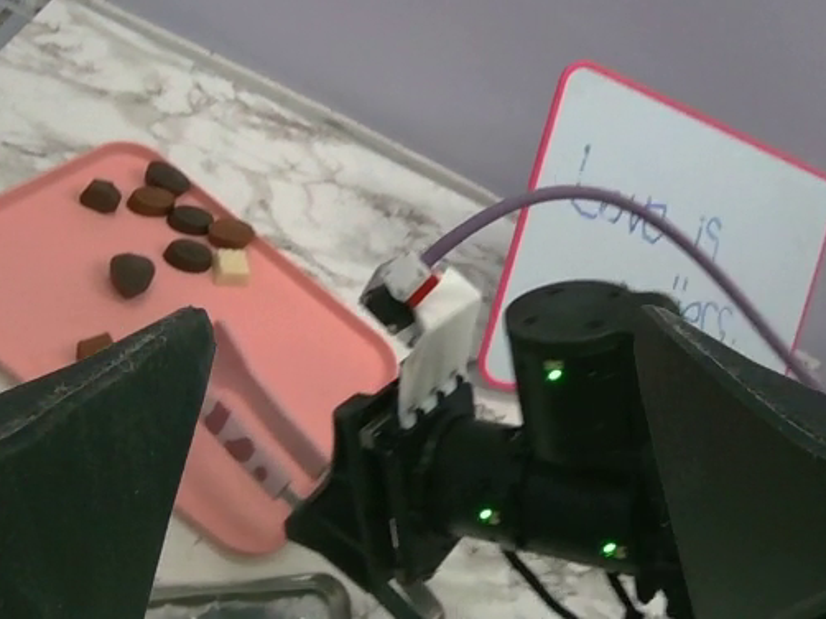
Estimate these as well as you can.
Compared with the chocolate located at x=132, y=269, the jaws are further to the right in the image.
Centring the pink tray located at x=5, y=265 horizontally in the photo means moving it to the right.
